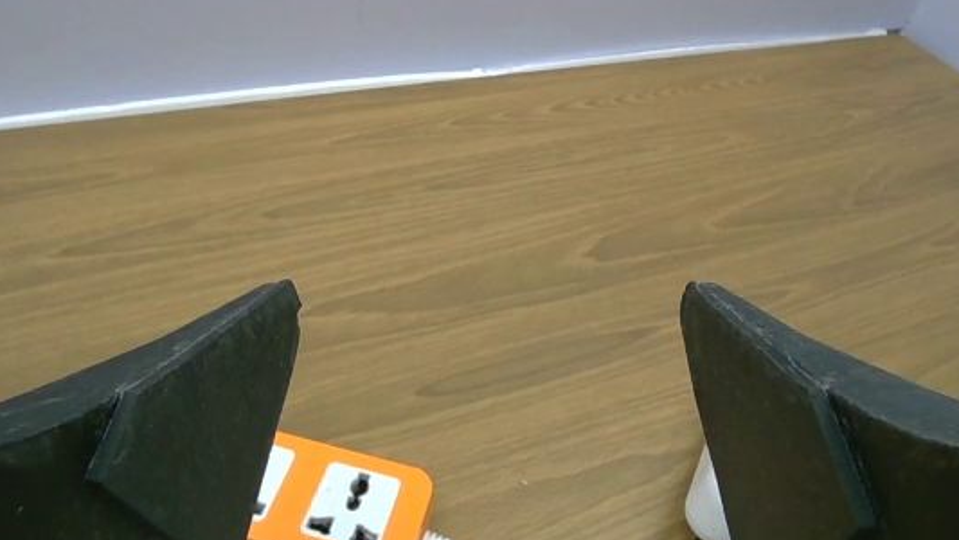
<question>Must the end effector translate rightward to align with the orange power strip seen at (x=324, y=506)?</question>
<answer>No.</answer>
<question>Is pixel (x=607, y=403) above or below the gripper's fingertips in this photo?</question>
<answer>Pixel (x=607, y=403) appears below the gripper's fingertips in the photo.</answer>
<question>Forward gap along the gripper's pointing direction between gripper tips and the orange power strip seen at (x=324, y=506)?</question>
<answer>Still 1.1 centimeters.</answer>
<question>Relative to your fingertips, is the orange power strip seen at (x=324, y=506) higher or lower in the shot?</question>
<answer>In the shot, the orange power strip seen at (x=324, y=506) appears lower than the fingertips.</answer>
